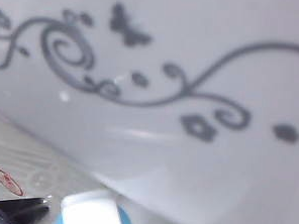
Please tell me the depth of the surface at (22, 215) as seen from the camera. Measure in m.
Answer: approximately 0.196 m
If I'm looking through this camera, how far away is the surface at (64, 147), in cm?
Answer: approximately 10.6 cm
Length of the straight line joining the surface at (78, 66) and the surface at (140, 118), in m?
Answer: approximately 0.014 m
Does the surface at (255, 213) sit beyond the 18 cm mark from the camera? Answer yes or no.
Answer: no
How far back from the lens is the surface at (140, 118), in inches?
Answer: approximately 3.2 in
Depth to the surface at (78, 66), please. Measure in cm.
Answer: approximately 8.2 cm
